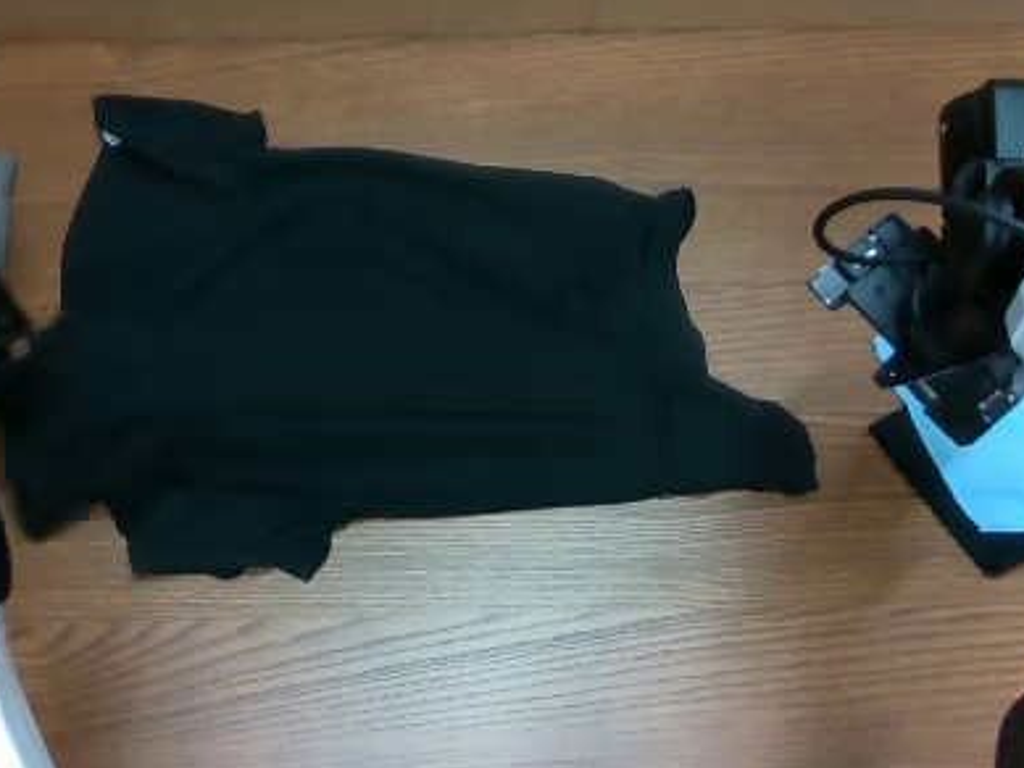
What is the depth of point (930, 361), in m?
0.71
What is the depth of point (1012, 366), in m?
0.71
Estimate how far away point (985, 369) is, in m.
0.71
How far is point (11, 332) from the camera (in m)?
0.78
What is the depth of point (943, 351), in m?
0.69
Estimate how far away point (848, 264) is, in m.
0.75
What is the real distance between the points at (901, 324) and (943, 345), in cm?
3.4
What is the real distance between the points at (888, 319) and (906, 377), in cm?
3.9
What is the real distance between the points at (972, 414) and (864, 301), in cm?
9.7
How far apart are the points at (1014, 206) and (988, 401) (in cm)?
21.1
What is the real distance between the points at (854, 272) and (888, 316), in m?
0.04
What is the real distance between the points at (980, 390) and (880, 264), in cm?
9.5
